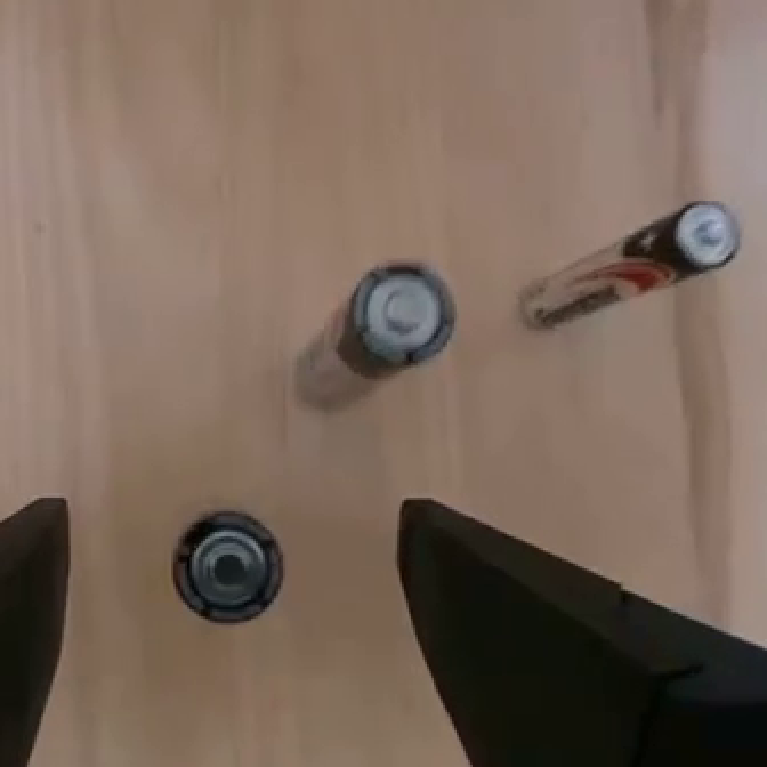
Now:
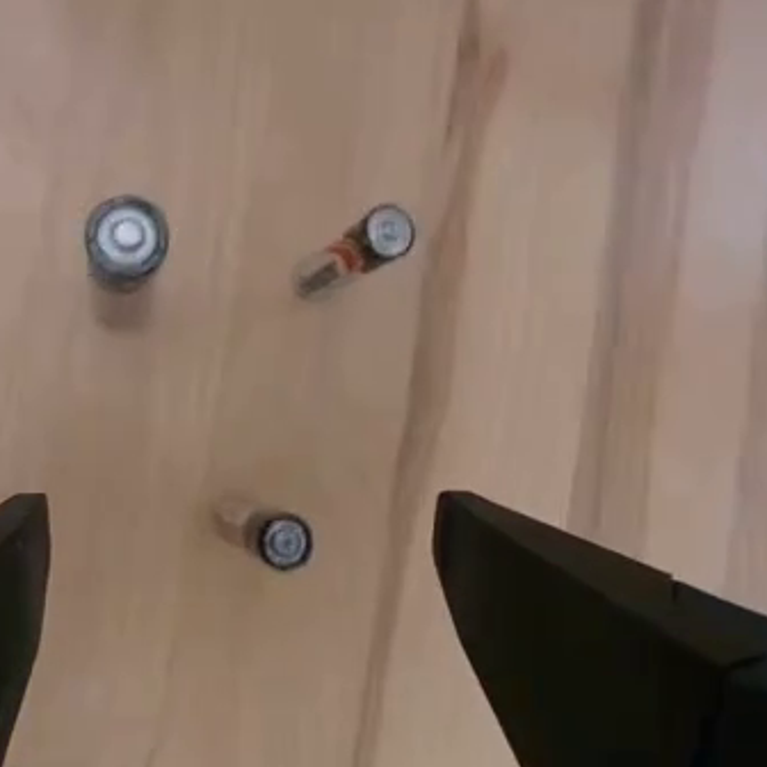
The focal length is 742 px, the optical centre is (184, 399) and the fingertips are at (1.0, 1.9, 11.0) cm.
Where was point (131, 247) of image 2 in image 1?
[410, 325]
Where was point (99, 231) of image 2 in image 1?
[368, 312]
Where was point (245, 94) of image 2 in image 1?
[419, 118]
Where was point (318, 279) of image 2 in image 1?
[573, 308]
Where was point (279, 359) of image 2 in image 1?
[527, 404]
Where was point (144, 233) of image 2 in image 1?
[425, 307]
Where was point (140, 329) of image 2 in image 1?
[361, 406]
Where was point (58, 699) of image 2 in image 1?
out of view
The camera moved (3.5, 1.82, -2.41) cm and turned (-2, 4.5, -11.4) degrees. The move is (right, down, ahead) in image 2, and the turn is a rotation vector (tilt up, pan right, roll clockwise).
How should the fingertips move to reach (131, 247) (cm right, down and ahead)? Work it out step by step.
In image 1: (410, 325)
Lens distortion: small
Corrected for the turn = (410, 325) rotated by (2, -4.5, 11.4) degrees = (361, 340)
Shift in x = 361 - 131 = 230 px
Pixels from centre = 361 - 184 = 177 px
Depth = (focal length * move right - pixels from centre * move ahead) / shift = (742 * 3.5 - 177 * (-2.41)) / 230 = (2597 - (-426.57)) / 230 = 3023.57 / 230 = 13.1 cm
Right of the camera = (x - centre x) * depth / focal length = (131 - 184) * 13.1 / 742 = -0.9 cm
Down from the camera = (y - centre y) * depth / focal length = (247 - 399) * 13.1 / 742 = -2.7 cm
From the fingertips = (right, down, depth) - fingertips = (-0.9, -2.7, 13.1) - (1.0, 1.9, 11.0) = (-1.9, -4.6, 2.1) cm
Would closing now pinch that exact spot? no
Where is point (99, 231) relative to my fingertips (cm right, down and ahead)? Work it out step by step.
In image 1: (368, 312)
Lens distortion: small
Corrected for the turn = (368, 312) rotated by (2, -4.5, 11.4) degrees = (324, 319)
Shift in x = 324 - 99 = 225 px
Pixels from centre = 324 - 184 = 140 px
Depth = (focal length * move right - pixels from centre * move ahead) / shift = (742 * 3.5 - 140 * (-2.41)) / 225 = (2597 - (-337.4)) / 225 = 2934.4 / 225 = 13.0 cm
Right of the camera = (x - centre x) * depth / focal length = (99 - 184) * 13.0 / 742 = -1.5 cm
Down from the camera = (y - centre y) * depth / focal length = (231 - 399) * 13.0 / 742 = -2.9 cm
From the fingertips = (right, down, depth) - fingertips = (-1.5, -2.9, 13.0) - (1.0, 1.9, 11.0) = (-2.5, -4.8, 2.0) cm
Would closing now pinch that exact spot? no
